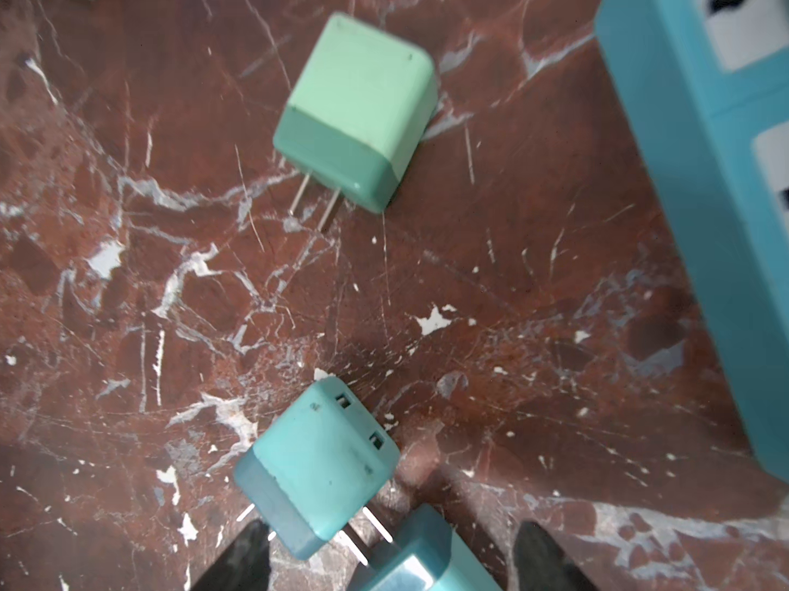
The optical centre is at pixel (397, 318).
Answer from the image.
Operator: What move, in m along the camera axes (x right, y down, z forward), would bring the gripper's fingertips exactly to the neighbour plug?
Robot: (-0.020, -0.006, 0.029)
